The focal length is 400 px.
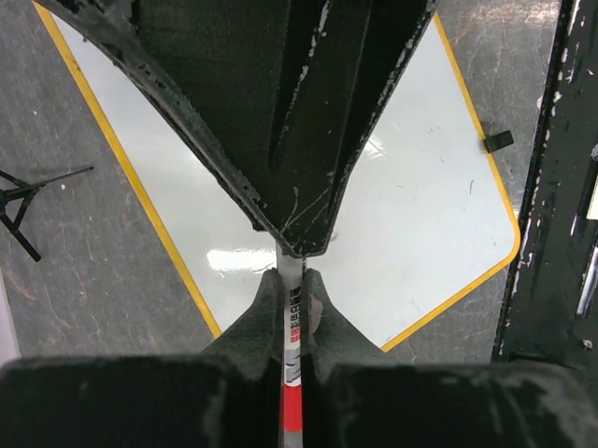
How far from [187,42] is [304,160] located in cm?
3.9

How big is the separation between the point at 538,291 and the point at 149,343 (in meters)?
0.499

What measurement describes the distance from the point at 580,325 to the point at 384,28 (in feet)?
1.413

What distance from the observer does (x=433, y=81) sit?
33.4 cm

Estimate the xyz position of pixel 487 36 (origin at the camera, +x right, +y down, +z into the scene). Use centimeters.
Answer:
(16.5, -16.4, 35.2)

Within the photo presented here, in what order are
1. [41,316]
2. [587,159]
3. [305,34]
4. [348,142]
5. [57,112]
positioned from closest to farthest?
[305,34] < [348,142] < [587,159] < [57,112] < [41,316]

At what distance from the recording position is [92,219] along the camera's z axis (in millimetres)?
538

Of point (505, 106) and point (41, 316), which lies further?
point (41, 316)

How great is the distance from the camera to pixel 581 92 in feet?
1.131

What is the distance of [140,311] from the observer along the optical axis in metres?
0.562

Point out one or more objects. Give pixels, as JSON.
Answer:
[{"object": "red-and-white marker", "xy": [292, 344]}]

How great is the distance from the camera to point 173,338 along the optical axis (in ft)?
1.837

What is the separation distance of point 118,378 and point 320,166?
79mm

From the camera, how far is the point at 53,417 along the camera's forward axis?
0.104 ft

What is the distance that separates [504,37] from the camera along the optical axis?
13.71 inches

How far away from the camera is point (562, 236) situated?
0.381 m

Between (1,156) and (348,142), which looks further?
(1,156)

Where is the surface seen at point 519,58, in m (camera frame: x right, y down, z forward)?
(0.193, -0.145, 0.350)
